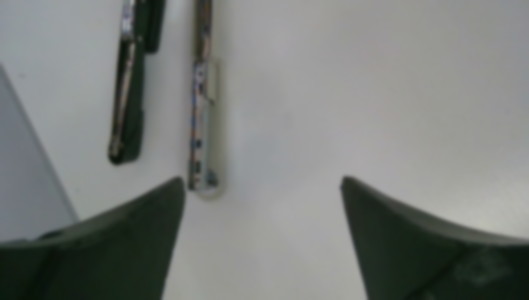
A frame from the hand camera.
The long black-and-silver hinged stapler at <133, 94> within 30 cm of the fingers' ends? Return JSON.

{"estimate": true}

